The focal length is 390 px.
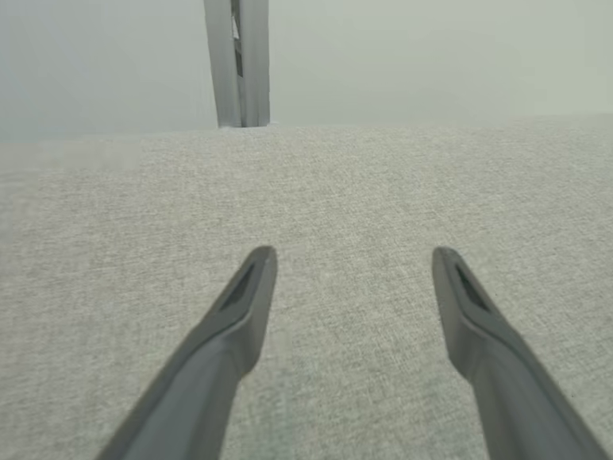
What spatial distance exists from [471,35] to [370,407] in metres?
0.651

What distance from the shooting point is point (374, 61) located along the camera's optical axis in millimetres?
585

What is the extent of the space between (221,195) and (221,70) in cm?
39.3

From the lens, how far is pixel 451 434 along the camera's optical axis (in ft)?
0.375

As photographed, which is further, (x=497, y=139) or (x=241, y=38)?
(x=241, y=38)

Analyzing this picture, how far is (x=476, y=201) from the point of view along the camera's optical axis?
214 millimetres

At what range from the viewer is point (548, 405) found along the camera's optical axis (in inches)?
2.26

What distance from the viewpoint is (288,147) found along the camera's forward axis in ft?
0.871

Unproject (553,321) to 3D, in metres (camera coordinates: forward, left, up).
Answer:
(0.148, -0.101, -0.038)

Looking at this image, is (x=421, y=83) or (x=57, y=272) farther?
(x=421, y=83)

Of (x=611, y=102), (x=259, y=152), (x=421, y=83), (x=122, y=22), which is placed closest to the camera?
(x=259, y=152)

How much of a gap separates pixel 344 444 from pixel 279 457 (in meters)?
0.019

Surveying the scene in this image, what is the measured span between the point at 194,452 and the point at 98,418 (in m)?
0.071

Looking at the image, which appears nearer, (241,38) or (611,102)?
(241,38)

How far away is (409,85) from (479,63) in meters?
0.135

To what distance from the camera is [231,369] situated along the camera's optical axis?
77 mm

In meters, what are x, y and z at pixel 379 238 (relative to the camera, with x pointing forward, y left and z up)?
(0.185, -0.035, -0.004)

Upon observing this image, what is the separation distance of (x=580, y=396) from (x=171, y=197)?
200mm

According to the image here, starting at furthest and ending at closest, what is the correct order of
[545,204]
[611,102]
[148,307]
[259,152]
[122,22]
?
[611,102]
[122,22]
[259,152]
[545,204]
[148,307]

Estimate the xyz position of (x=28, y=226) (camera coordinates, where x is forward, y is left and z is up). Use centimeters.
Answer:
(18.4, 12.5, 0.1)

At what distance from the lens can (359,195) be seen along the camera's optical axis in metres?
0.215

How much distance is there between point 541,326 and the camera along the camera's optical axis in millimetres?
146

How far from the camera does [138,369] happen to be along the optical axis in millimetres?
130
